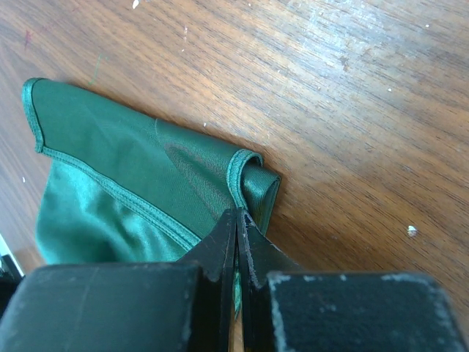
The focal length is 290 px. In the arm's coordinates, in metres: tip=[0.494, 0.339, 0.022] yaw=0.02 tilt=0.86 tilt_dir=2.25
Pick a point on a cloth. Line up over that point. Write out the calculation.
Cloth: at (141, 186)
Spot straight below the gripper: (247, 210)
Offset right in the picture ~ -0.090 m
Offset up in the picture ~ 0.001 m
Picture right, in the arm's axes = (cos(yaw), sin(yaw)) = (cos(0.02), sin(0.02)) = (1.000, 0.020)
Picture up, in the arm's axes = (-sin(yaw), cos(yaw)) = (-0.020, 1.000)
Move = offset right * picture right + offset up * picture up = -0.090 * (1.000, 0.020) + 0.001 * (-0.020, 1.000) = (-0.090, -0.001) m
Goal = tip + move = (0.494, 0.339) + (-0.090, -0.001) = (0.404, 0.338) m
Length of the move = sqrt((-0.090)**2 + (-0.001)**2) = 0.090 m
Lined up to begin with (within 0.02 m)? 0.090 >= 0.02, so no
